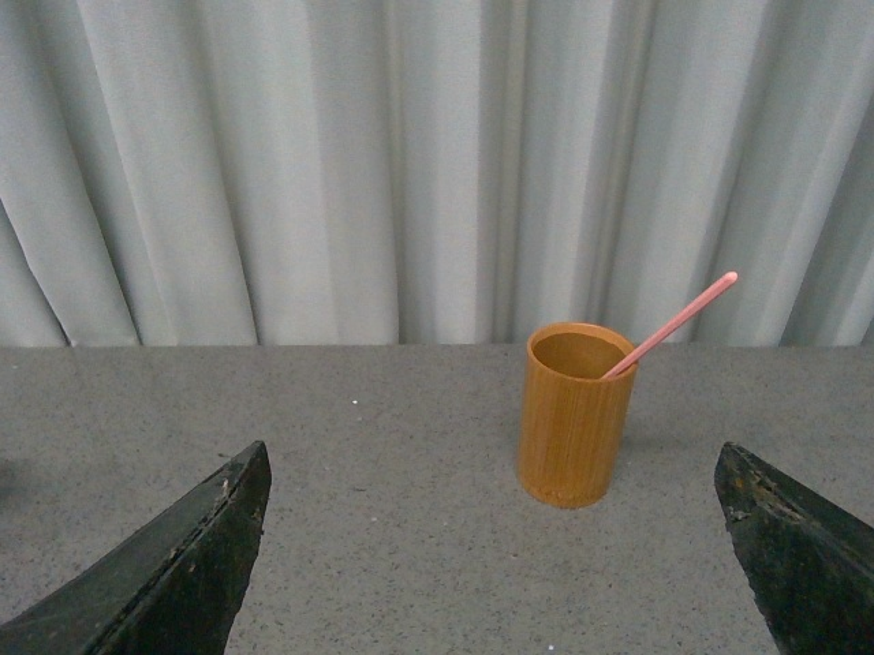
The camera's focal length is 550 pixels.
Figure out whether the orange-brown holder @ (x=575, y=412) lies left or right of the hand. right
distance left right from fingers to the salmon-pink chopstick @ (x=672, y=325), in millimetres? right: 145
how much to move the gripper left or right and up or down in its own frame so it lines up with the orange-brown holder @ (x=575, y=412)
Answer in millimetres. right: 90 / down: 173
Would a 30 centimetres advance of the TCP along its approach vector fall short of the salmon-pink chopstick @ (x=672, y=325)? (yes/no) No.
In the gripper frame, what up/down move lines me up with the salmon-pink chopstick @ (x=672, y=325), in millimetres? down: 103
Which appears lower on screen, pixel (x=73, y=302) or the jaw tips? The jaw tips.
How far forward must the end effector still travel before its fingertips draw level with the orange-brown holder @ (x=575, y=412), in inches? 9.1
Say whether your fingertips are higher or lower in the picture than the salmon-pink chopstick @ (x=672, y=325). Lower.
